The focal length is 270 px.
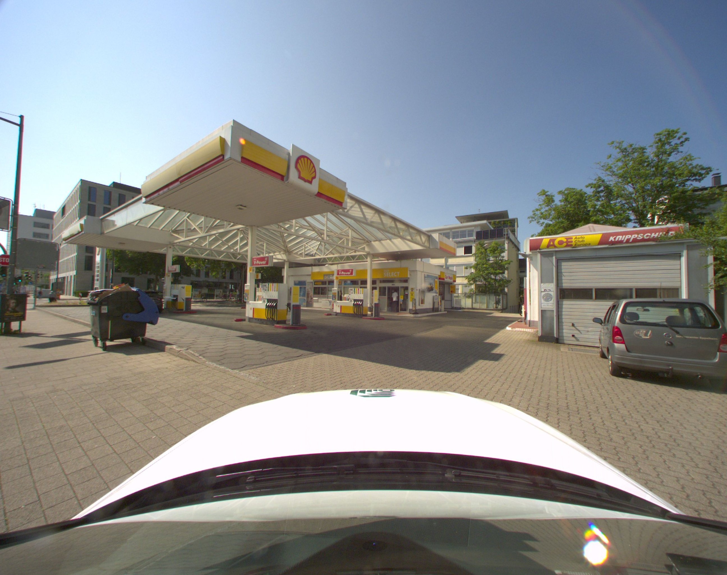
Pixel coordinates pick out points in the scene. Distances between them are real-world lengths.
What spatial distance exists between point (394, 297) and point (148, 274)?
6065 cm

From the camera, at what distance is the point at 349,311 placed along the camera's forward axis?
18682 mm

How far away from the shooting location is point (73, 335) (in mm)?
8608

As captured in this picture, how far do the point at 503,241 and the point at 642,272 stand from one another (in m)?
29.4

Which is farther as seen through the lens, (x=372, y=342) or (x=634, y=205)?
(x=634, y=205)

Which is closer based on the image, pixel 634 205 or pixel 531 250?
pixel 531 250

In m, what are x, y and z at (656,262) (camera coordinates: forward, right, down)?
(8.46, 8.95, -0.73)

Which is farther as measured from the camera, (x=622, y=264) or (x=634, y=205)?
(x=634, y=205)

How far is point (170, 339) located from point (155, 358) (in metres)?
2.90

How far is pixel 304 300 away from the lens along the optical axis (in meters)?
29.1

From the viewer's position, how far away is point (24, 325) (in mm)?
11036

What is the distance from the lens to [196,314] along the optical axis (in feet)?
57.4

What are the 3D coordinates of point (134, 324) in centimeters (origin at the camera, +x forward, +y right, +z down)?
(709, -610, 100)

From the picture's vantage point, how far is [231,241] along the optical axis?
27746 millimetres

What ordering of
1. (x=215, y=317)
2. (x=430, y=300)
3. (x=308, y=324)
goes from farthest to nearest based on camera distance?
(x=430, y=300) → (x=215, y=317) → (x=308, y=324)

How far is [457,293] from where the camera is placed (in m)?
34.9

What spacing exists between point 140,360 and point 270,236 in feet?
70.5

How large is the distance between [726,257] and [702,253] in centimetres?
49

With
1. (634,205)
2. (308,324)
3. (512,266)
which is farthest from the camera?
(512,266)

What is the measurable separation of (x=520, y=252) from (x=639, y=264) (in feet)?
16.1

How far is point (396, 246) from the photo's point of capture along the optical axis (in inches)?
852

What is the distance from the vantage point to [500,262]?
35.4 m

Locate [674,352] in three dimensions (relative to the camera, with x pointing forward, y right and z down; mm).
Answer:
(5000, 5618, 1209)
